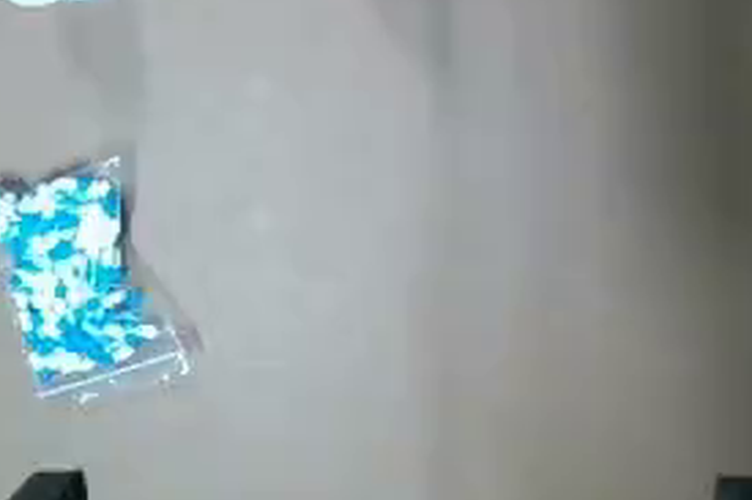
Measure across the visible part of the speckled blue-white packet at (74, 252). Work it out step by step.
Physical size ≈ 13.4 cm
Endpoints: (50, 177), (119, 387)
Size in pixels = √((119 - 50)² + (387 - 177)²) = 221 px
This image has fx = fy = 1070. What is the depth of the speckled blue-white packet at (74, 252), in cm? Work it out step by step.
Depth = focal length · physical size / size in pixels = 1070 · 13.4 / 221 = 64.9 cm
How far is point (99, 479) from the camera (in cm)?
65.3
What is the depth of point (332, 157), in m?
0.61
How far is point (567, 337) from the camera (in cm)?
62.9
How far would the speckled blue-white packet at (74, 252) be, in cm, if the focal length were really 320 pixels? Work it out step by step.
Depth = focal length · physical size / size in pixels = 320 · 13.4 / 221 = 19.4 cm
